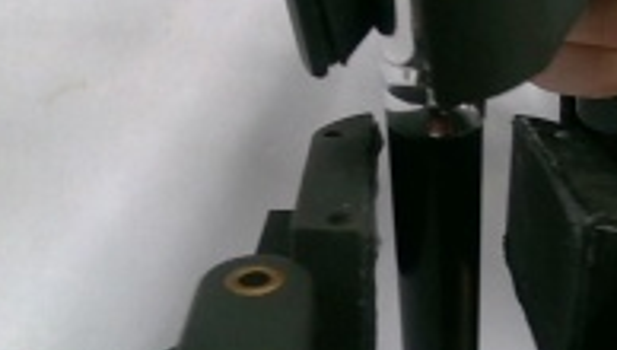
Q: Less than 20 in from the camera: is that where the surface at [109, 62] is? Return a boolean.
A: true
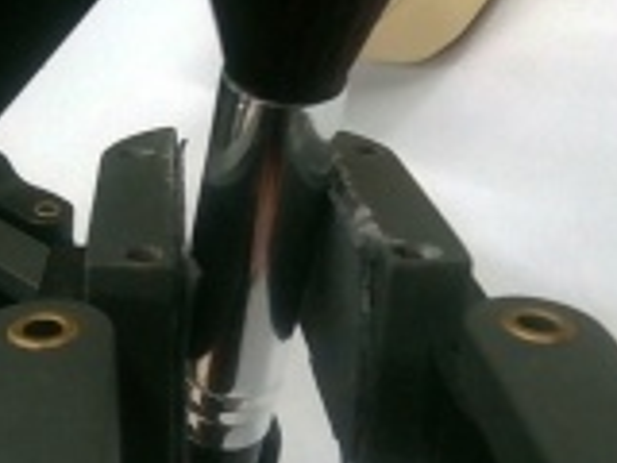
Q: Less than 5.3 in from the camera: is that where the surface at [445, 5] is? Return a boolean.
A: false
